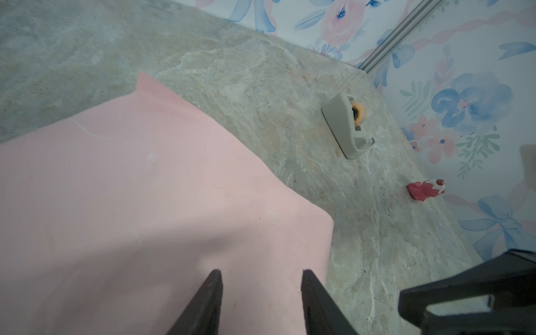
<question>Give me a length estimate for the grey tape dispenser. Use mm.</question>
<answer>118 millimeters</answer>
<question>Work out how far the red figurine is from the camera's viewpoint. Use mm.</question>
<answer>417 millimeters</answer>
